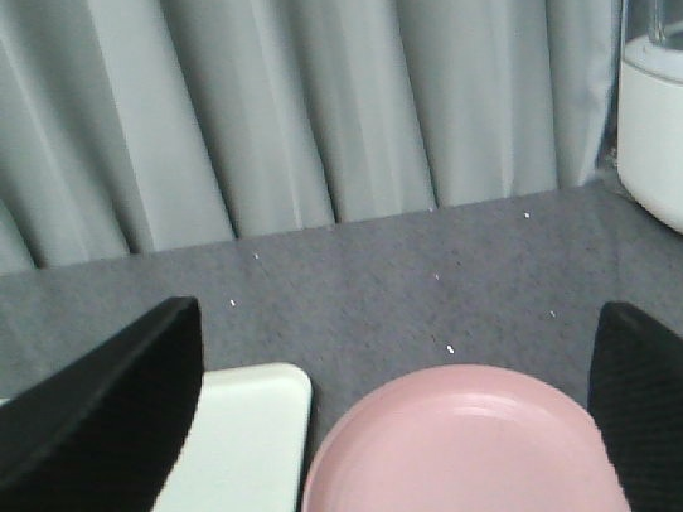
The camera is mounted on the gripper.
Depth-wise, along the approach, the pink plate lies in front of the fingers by 0.25 m.
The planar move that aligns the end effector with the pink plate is 0.04 m to the right and 0.25 m down.
